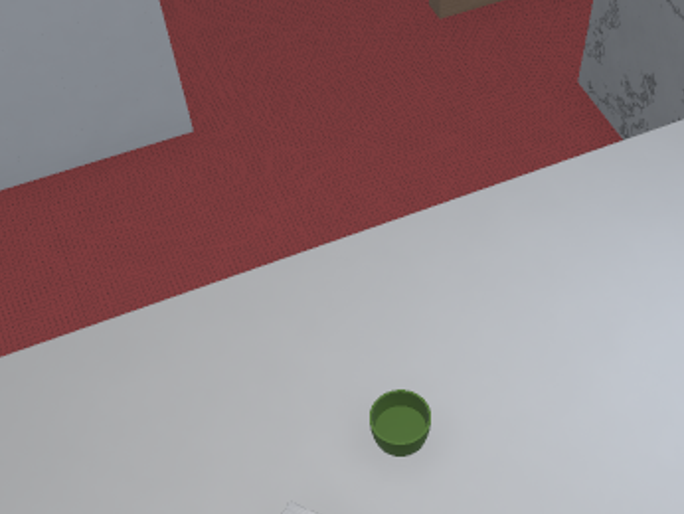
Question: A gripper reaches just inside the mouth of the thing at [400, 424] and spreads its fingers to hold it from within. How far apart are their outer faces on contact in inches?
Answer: 2.3 inches

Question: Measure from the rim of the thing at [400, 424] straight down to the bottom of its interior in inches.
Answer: 1.1 inches

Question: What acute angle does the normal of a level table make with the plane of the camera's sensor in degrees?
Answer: 52 deg

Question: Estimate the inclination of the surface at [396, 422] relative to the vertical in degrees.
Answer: 90 deg

